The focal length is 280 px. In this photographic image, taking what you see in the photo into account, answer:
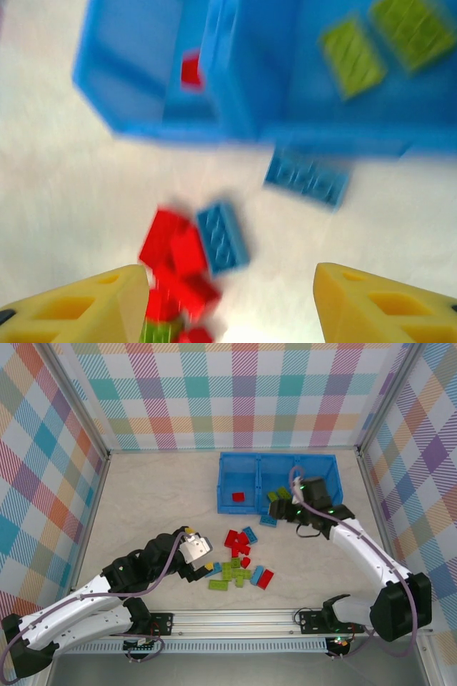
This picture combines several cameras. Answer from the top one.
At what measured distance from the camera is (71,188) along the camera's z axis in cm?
40.7

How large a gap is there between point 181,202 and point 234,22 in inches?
7.62

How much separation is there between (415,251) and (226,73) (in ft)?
0.61

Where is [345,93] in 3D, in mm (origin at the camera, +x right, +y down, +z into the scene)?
(101, -65, 233)

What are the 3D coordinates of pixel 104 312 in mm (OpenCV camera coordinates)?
(-27, 32, 63)

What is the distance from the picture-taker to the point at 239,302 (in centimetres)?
26.4

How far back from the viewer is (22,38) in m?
0.55

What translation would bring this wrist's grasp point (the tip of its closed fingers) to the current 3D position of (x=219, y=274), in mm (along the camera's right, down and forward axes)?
(-7, 57, 160)

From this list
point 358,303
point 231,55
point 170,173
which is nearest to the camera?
point 358,303

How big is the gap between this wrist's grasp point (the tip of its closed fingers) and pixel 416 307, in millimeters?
52

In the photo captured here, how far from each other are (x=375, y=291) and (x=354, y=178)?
0.586 feet

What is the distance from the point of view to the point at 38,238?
1.407ft

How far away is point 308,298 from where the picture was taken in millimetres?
236

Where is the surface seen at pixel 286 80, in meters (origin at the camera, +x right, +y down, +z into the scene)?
(0.056, -0.085, 0.260)

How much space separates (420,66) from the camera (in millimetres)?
207

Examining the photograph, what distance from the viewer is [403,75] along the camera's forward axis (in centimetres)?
22.2

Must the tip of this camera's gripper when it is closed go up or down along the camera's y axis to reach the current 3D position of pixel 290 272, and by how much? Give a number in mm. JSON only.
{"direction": "down", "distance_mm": 53}

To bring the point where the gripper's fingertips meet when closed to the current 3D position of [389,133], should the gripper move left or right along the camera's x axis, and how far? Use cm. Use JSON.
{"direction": "right", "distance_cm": 10.2}

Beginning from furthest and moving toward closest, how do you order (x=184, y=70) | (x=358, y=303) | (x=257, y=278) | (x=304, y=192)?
(x=184, y=70) → (x=257, y=278) → (x=304, y=192) → (x=358, y=303)

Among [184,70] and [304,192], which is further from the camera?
[184,70]

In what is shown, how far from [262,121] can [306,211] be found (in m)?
0.09

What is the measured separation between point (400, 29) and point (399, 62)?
0.03m

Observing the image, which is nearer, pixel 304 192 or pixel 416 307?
pixel 416 307

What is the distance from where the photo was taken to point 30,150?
1.557 feet

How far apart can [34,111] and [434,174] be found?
0.57 m

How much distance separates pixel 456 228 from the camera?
7.74 inches

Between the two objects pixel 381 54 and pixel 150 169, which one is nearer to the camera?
pixel 381 54
